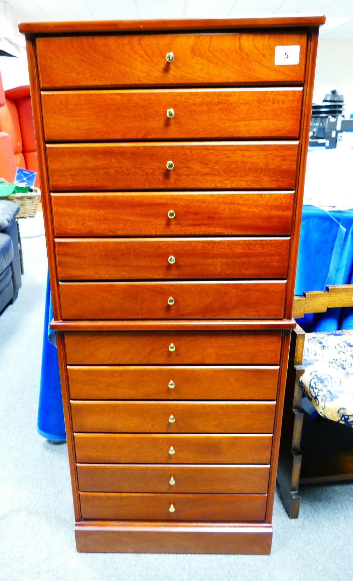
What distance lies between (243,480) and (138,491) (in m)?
0.31

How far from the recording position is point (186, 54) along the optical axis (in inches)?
32.3

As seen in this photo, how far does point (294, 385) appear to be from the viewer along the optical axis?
4.12 ft

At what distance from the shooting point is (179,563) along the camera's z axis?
122 centimetres

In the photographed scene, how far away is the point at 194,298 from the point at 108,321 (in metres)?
0.22

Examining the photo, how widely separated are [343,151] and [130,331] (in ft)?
3.74

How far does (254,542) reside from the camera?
1.23 metres

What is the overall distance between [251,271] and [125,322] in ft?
1.08

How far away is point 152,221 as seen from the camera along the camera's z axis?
3.06ft

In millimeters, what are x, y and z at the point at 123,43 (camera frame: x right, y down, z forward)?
(-107, -495, 820)

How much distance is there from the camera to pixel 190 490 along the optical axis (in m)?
1.19

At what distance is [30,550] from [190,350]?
2.72ft

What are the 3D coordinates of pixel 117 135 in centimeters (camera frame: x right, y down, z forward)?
(-13, -33, 88)

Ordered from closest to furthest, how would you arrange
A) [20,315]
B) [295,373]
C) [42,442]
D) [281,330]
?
1. [281,330]
2. [295,373]
3. [42,442]
4. [20,315]

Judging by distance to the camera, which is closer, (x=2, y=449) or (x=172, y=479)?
(x=172, y=479)

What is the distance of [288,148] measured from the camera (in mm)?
874

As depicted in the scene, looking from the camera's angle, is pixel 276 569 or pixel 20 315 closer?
pixel 276 569

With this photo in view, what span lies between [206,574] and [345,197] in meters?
1.29

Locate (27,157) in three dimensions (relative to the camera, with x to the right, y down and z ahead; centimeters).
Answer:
(-236, -210, 645)

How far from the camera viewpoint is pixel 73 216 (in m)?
0.93

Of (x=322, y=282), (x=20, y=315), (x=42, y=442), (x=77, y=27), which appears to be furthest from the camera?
(x=20, y=315)

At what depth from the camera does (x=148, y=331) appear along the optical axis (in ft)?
3.38

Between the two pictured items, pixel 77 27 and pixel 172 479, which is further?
pixel 172 479
